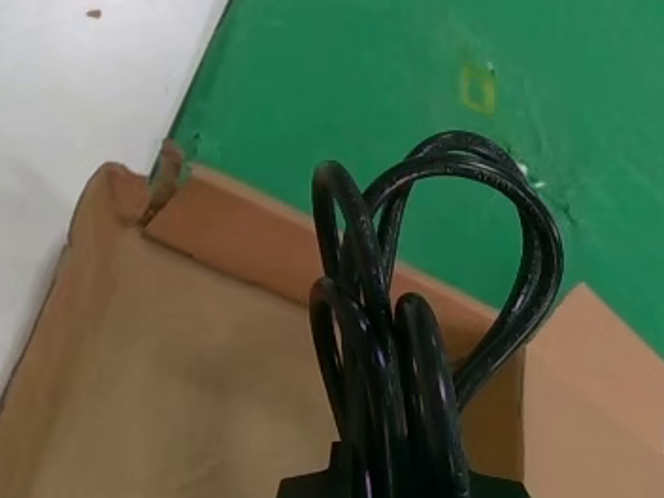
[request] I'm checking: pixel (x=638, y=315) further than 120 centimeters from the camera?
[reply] No
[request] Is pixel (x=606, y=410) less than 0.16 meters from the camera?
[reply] No
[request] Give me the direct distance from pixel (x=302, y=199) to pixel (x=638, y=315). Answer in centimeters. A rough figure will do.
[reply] 27 centimeters
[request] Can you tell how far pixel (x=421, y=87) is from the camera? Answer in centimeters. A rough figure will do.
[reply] 47 centimeters
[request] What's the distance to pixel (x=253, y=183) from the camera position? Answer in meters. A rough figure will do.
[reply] 0.37 meters
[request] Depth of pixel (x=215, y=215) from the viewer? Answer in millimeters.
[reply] 299 millimeters
